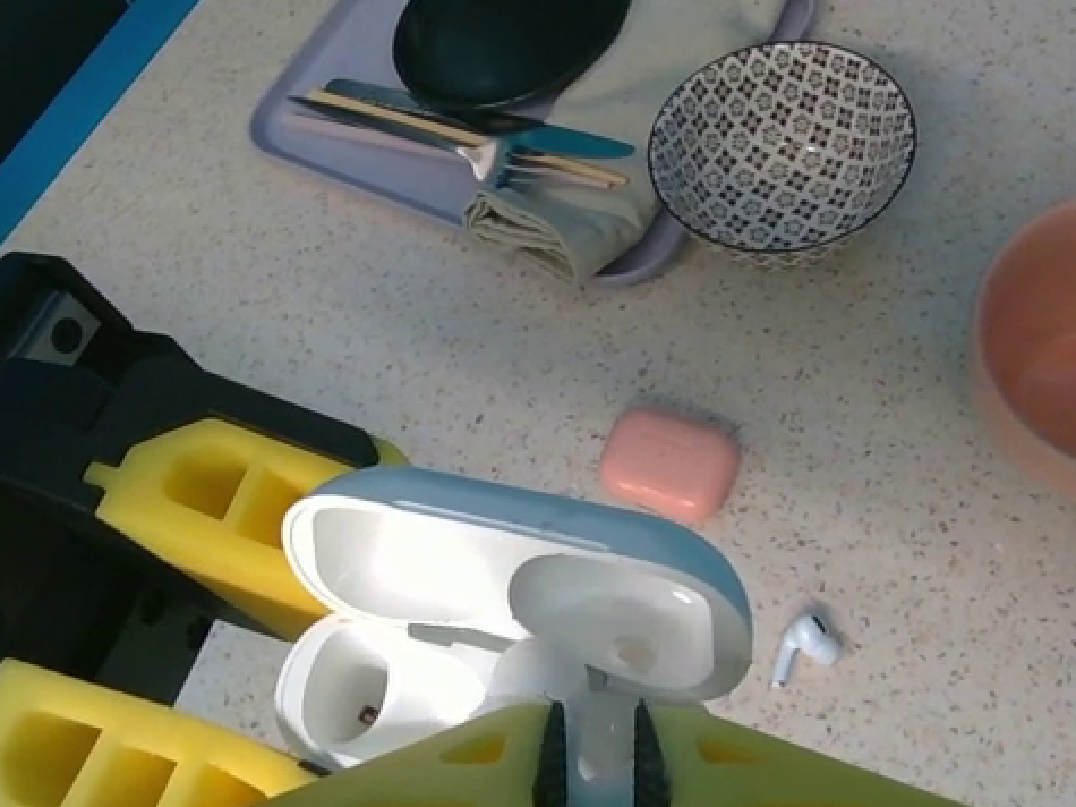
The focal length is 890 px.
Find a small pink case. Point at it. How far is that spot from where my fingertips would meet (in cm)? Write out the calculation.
Where the fingertips would meet: at (598, 749), depth ≈ 9.3 cm
Small pink case: at (669, 465), depth ≈ 39.2 cm
Ahead = object depth − fingertip depth = 39.2 − 9.3 = 29.9 cm
Right of the fingertips ≈ 3.6 cm
Down from the fingertips ≈ -1.4 cm
Straight-line distance = √(ahead² + right² + down²) = √(29.9² + 3.6² + (-1.4)²) = 30.1 cm
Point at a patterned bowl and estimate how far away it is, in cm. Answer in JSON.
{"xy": [780, 148], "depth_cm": 44.6}
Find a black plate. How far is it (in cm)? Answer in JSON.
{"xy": [508, 23], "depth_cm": 53.0}
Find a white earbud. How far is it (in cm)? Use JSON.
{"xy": [805, 635], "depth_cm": 35.8}
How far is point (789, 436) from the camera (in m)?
0.404
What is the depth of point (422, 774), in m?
0.073
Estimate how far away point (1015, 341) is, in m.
0.365
